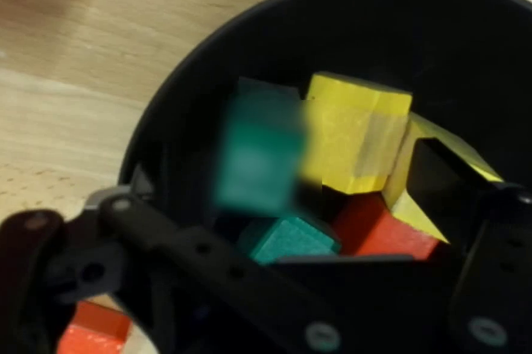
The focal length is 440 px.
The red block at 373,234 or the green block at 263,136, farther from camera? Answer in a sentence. For the red block at 373,234 versus the green block at 263,136, the deeper object is the red block.
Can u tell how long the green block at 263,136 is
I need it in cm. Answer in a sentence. Along its longest axis, the green block at 263,136 measures 5.2 cm.
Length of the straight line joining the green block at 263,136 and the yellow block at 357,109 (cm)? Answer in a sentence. Measured point to point, the green block at 263,136 and the yellow block at 357,109 are 3.5 cm apart.
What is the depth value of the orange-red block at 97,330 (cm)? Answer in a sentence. Looking through the camera, the orange-red block at 97,330 is about 21.6 cm away.
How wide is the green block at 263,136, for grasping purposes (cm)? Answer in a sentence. A grasp on the green block at 263,136 requires a jaw opening of about 2.9 cm.
